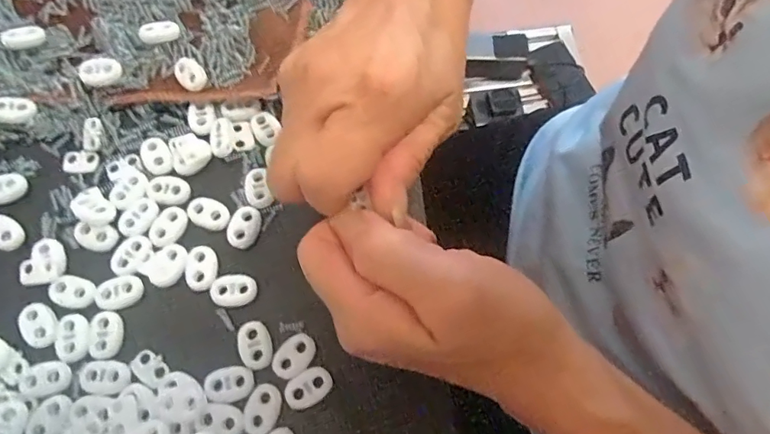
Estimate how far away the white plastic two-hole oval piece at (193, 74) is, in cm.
28.5
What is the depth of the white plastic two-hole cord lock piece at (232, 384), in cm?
23.0
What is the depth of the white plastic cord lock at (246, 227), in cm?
25.8
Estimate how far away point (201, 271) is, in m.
0.248
